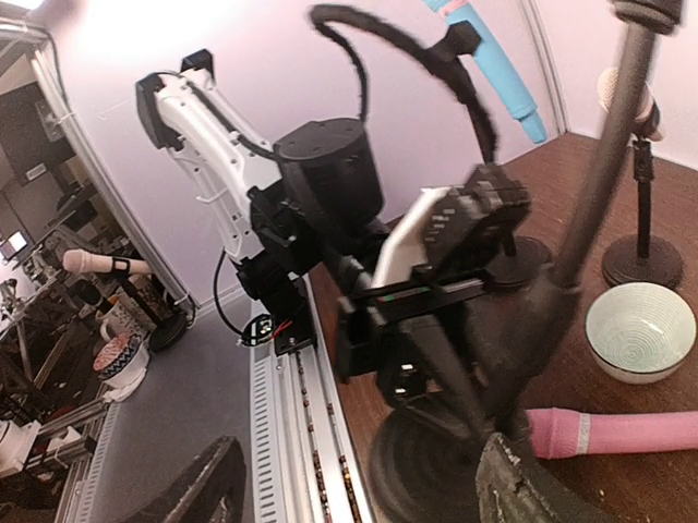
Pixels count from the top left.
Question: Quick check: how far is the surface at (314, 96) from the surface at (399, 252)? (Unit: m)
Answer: 0.597 meters.

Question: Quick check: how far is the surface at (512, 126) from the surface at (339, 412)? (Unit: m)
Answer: 0.740 meters.

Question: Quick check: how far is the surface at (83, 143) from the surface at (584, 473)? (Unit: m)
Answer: 0.924 meters.

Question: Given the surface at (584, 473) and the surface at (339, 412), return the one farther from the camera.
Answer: The surface at (339, 412).

